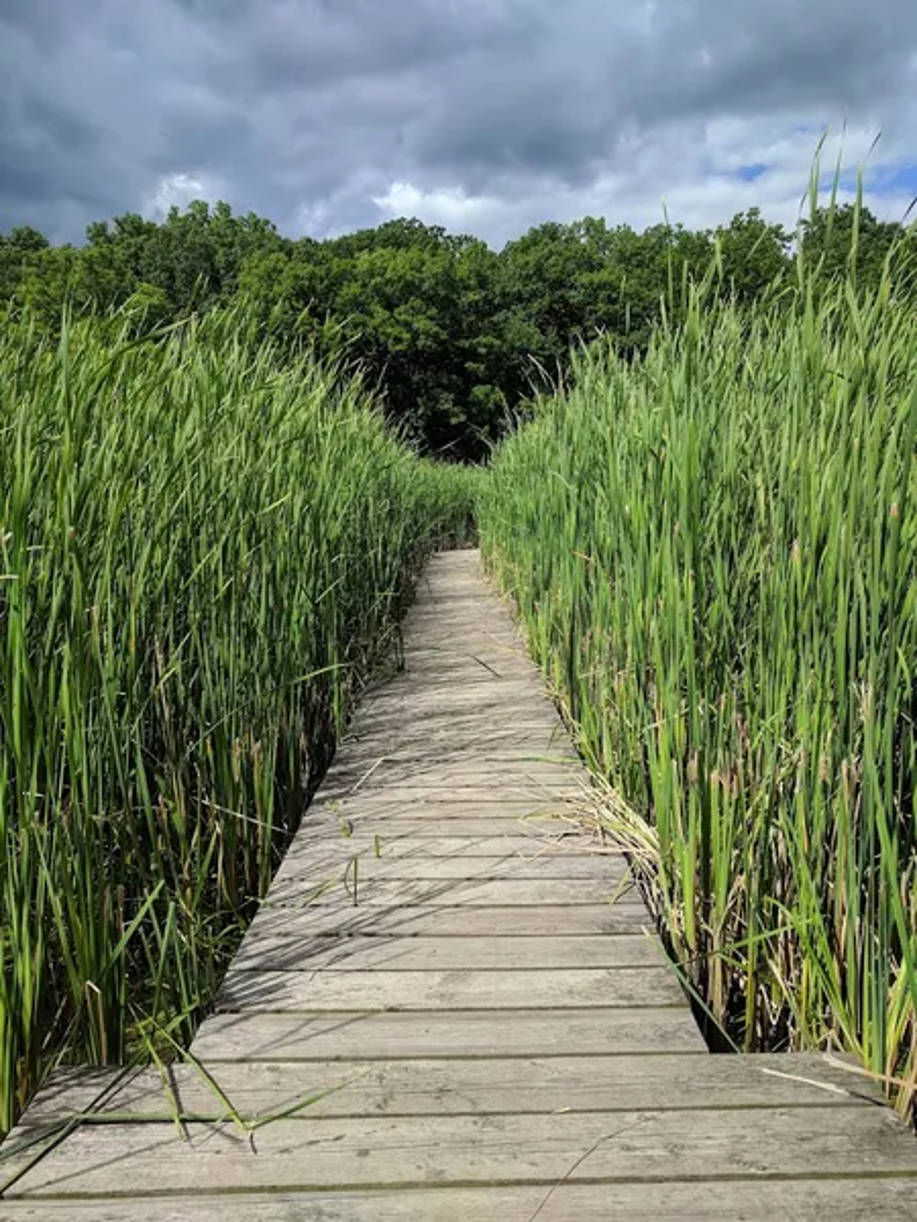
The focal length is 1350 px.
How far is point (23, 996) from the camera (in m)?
2.791
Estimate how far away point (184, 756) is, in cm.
365.6
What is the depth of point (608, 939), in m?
3.568
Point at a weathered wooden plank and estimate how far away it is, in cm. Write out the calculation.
Location: (457, 1090)
Endpoints: (35, 1102), (860, 1084)
Span in the image = √((860 − 35)² + (1102 − 1084)²) = 825 px
Physical span ≈ 175.0 cm
Distance = focal length × physical span ÷ span in the image = 1350 × 175.0 ÷ 825 = 286.4 cm
